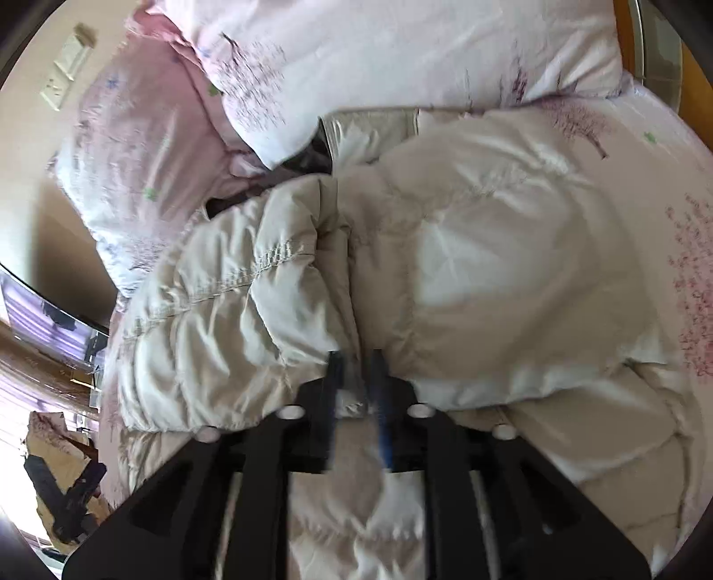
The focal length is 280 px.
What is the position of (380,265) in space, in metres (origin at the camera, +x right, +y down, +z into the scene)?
(0.013, -0.014, 0.138)

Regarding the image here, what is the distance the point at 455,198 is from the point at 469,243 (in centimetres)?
3.4

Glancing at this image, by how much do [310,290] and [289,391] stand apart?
0.05 meters

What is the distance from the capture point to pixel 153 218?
0.33 m

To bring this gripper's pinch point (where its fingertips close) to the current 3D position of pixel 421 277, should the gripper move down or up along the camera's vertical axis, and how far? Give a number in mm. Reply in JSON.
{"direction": "up", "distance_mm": 44}

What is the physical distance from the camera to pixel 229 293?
5.44 inches

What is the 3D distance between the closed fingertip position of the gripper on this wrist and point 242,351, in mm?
59

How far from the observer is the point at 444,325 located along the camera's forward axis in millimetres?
112

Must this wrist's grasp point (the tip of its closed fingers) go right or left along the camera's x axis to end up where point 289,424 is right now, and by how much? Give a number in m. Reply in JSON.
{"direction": "left", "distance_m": 0.020}

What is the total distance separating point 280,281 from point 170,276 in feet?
0.30

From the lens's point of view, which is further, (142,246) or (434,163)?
(142,246)

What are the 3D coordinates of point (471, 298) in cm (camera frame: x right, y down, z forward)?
(4.9, 0.2, 10.9)

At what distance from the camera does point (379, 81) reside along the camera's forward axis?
19.8 centimetres

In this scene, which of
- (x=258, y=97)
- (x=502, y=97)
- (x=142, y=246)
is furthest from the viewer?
(x=142, y=246)

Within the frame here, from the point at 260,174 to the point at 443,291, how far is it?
12.82 inches

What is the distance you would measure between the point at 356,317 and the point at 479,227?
2.88 inches

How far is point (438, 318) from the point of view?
0.11 metres

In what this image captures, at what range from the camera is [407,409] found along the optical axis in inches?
3.07

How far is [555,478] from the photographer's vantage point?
0.04 m

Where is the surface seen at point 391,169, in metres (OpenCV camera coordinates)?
(0.024, -0.083, 0.173)

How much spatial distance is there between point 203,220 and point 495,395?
358 millimetres

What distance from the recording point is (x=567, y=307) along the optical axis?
90mm

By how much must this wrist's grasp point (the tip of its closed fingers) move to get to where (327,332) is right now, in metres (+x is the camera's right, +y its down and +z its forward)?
(-0.012, -0.020, -0.015)

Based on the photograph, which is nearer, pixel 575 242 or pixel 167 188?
pixel 575 242

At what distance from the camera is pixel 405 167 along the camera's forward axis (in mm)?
163

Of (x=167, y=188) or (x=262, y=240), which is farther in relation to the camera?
(x=167, y=188)

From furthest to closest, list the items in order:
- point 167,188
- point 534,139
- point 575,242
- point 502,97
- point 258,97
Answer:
point 167,188 > point 258,97 > point 502,97 > point 534,139 > point 575,242
